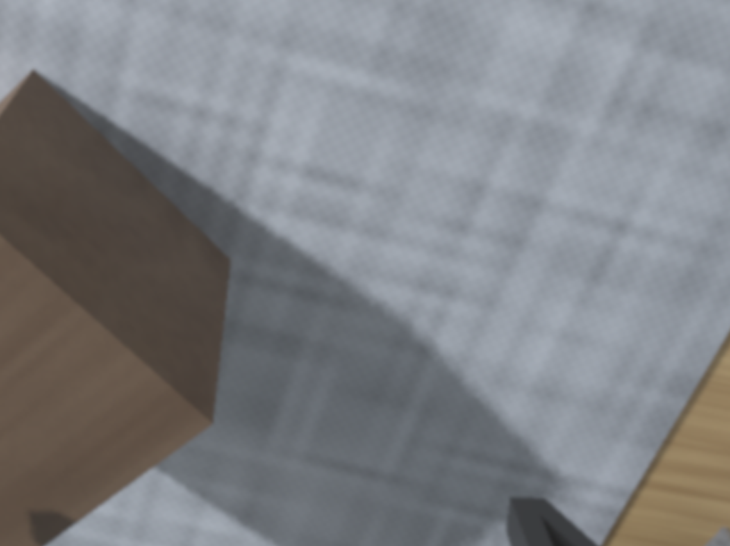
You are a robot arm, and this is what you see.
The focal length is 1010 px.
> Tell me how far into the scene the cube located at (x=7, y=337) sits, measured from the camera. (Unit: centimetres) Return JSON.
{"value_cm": 12.1}
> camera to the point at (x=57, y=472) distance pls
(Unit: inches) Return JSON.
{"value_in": 5.2}
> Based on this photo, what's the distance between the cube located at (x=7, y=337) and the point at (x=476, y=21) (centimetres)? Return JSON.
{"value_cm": 8.1}
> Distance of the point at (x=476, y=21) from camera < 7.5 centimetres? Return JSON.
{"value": false}
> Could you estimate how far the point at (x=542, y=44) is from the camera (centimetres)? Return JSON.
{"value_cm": 15.4}
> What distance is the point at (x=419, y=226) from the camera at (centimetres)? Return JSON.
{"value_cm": 16.8}
